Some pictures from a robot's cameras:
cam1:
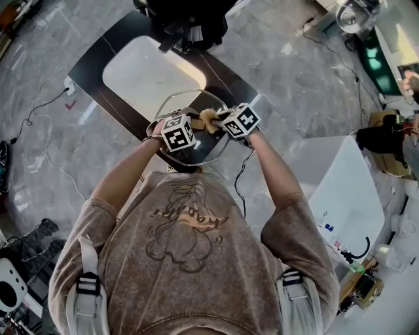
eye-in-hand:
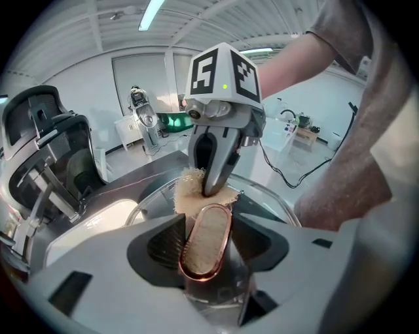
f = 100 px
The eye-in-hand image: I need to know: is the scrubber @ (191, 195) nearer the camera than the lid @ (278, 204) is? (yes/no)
Yes
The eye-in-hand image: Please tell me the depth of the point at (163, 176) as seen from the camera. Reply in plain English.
The camera's distance to the point at (163, 176) comes out to 9.7 inches.
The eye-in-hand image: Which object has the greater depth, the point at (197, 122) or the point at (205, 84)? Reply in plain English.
As for the point at (197, 122) and the point at (205, 84), the farther away is the point at (197, 122).
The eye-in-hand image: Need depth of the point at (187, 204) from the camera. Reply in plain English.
Seen from the camera, the point at (187, 204) lies at a depth of 4.5 inches.
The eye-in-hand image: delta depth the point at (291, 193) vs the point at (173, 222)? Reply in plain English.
Relative to the camera, the point at (291, 193) is deeper than the point at (173, 222) by 38.7 inches.
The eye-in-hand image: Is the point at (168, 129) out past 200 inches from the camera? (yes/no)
No
